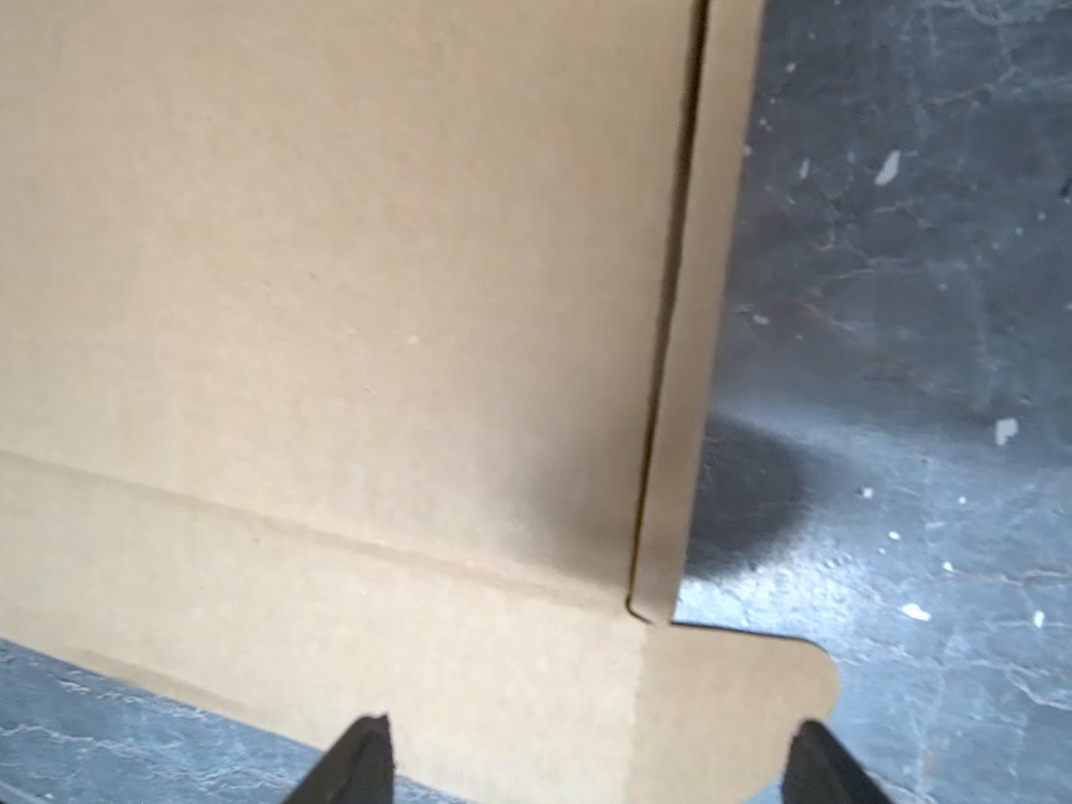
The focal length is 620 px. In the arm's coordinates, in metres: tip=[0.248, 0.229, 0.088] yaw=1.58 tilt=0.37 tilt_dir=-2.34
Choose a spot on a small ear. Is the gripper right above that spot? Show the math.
Small ear: at (705, 712)
Spot straight below the gripper: (648, 615)
Error right in the picture ~ 0.013 m
Error up in the picture ~ -0.021 m
Picture right, in the arm's axes = (cos(yaw), sin(yaw)) = (cos(1.58), sin(1.58)) = (-0.009, 1.000)
Picture up, in the arm's axes = (-sin(yaw), cos(yaw)) = (-1.000, -0.009)
Move = error right * picture right + error up * picture up = 0.013 * (-0.009, 1.000) + (-0.021) * (-1.000, -0.009) = (0.021, 0.013) m
Goal = tip + move = (0.248, 0.229) + (0.021, 0.013) = (0.269, 0.242) m
Length of the move = sqrt(0.021**2 + 0.013**2) = 0.025 m
Lined up (within 0.02 m)? 0.025 >= 0.02, so no
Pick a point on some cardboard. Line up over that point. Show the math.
Cardboard: at (242, 149)
Spot straight below the gripper: (648, 615)
Error right in the picture ~ -0.081 m
Error up in the picture ~ 0.088 m
Picture right, in the arm's axes = (cos(yaw), sin(yaw)) = (cos(1.58), sin(1.58)) = (-0.009, 1.000)
Picture up, in the arm's axes = (-sin(yaw), cos(yaw)) = (-1.000, -0.009)
Move = error right * picture right + error up * picture up = -0.081 * (-0.009, 1.000) + 0.088 * (-1.000, -0.009) = (-0.087, -0.082) m
Goal = tip + move = (0.248, 0.229) + (-0.087, -0.082) = (0.161, 0.147) m
Length of the move = sqrt((-0.087)**2 + (-0.082)**2) = 0.120 m
Already lined up (within 0.02 m)? 0.120 >= 0.02, so no
